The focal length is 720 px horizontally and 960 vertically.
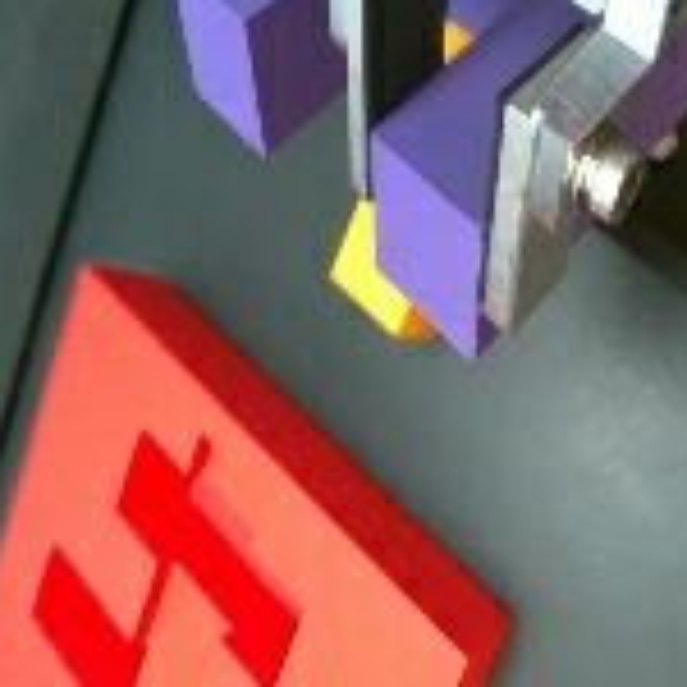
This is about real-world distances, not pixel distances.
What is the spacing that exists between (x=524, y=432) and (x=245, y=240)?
6.46 inches

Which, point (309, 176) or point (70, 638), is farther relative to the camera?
point (70, 638)

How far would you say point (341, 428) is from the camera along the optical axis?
13.37 inches

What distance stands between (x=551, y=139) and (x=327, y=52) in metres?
0.098

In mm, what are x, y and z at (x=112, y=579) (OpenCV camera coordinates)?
(-106, 82, 341)

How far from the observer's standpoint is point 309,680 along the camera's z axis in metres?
0.281

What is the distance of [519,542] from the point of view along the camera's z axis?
0.954 ft

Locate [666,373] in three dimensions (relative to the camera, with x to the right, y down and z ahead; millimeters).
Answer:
(123, 8, 262)

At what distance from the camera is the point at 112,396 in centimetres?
34.4

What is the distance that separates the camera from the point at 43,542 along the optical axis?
36.7 centimetres

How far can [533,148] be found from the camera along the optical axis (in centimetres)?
11.2

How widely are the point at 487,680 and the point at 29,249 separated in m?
0.322

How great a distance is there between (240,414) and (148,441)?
5.8cm

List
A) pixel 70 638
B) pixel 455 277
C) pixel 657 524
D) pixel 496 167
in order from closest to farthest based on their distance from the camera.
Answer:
pixel 496 167 → pixel 455 277 → pixel 657 524 → pixel 70 638

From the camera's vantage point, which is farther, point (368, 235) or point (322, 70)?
point (368, 235)

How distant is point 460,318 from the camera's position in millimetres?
149

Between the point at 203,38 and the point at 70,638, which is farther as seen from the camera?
the point at 70,638

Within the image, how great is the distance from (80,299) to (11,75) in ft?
0.412

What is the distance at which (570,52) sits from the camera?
0.117 m

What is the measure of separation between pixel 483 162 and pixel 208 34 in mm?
82

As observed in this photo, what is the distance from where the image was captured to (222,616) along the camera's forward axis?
318 mm

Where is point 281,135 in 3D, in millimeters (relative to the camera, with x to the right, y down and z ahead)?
(-16, -42, 196)

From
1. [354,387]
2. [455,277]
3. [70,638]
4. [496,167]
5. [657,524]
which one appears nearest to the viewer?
[496,167]
